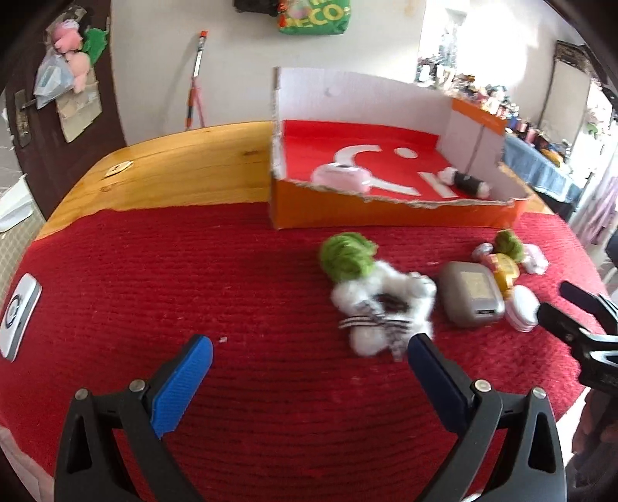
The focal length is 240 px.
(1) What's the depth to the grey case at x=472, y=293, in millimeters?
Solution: ~128mm.
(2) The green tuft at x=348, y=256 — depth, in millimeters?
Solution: ~135mm.
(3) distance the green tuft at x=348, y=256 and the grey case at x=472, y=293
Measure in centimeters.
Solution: ~8.8cm.
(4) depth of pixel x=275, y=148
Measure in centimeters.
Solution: ~17.3cm.
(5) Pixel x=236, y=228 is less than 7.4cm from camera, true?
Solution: No.
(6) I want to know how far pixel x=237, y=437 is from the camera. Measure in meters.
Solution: ~0.090m.
